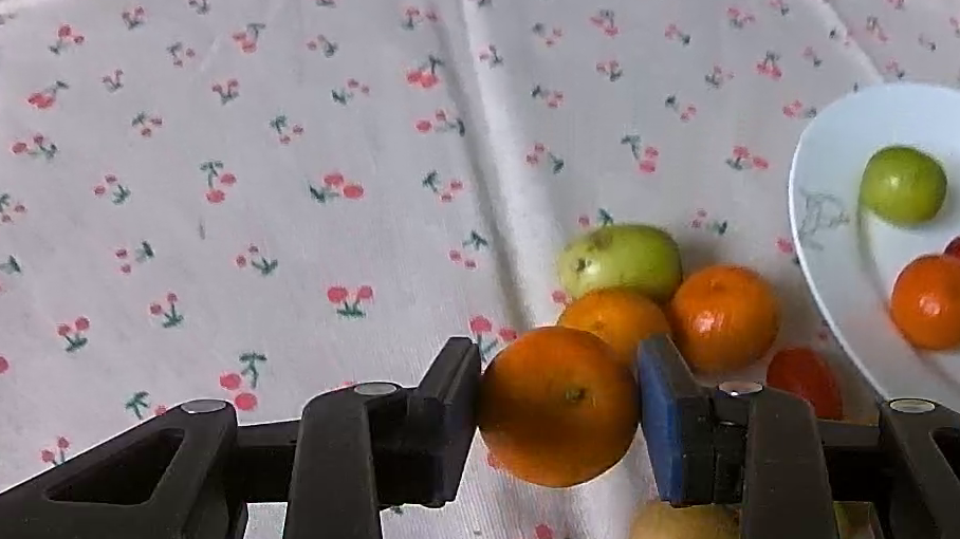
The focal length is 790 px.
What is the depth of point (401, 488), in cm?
10.2
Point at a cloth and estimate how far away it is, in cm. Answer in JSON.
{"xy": [195, 123], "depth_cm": 26.4}
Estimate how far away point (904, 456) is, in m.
0.081
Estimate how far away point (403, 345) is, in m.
0.219
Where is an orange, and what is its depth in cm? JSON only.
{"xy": [559, 408], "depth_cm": 13.4}
